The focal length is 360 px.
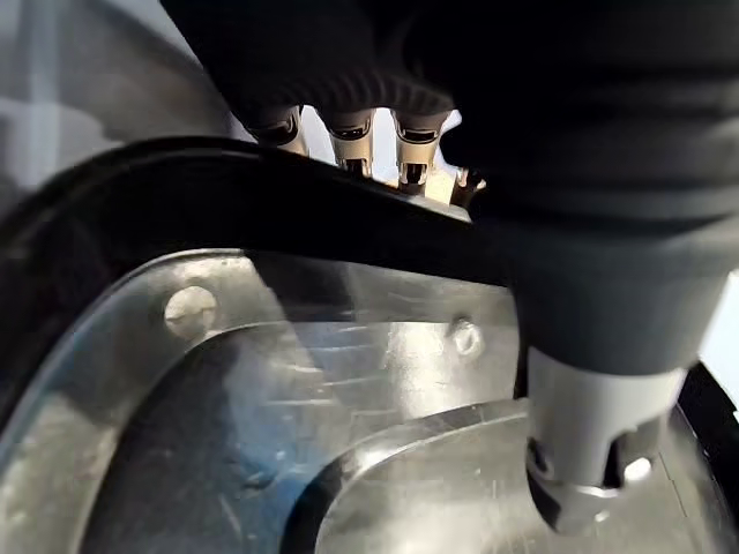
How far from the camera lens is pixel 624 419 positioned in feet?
0.216

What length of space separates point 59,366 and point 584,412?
140mm

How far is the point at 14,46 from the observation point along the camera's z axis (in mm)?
128

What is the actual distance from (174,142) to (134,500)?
110 millimetres

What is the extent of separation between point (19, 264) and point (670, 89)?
0.440ft

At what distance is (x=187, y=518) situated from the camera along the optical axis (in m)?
0.117

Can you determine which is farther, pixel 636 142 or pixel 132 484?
pixel 132 484

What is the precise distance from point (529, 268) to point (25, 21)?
19.7cm

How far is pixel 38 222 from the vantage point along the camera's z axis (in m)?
0.093

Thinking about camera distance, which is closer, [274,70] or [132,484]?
[274,70]

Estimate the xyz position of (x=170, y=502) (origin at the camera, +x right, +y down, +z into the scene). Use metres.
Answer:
(-0.066, 0.066, 0.116)

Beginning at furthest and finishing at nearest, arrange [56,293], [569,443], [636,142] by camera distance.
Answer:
[56,293] → [569,443] → [636,142]

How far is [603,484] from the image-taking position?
7.6 cm

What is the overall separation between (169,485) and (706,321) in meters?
0.145

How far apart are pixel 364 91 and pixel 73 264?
0.315 feet

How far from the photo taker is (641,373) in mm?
60

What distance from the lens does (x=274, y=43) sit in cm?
6.7

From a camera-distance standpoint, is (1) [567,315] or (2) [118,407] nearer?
(1) [567,315]

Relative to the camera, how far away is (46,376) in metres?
0.105

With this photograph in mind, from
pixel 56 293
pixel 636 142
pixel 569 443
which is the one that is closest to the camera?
pixel 636 142

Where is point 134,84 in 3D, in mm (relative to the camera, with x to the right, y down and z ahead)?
(-101, -88, 150)

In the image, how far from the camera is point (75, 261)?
10.5 cm

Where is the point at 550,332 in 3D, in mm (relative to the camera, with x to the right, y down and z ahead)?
(31, 6, 65)
